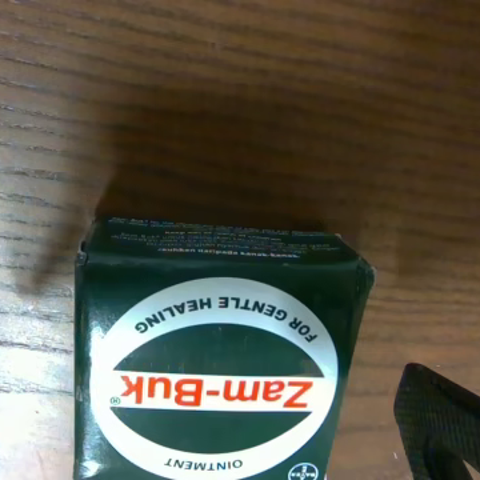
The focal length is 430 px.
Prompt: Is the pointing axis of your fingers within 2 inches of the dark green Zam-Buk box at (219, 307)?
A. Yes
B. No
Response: A

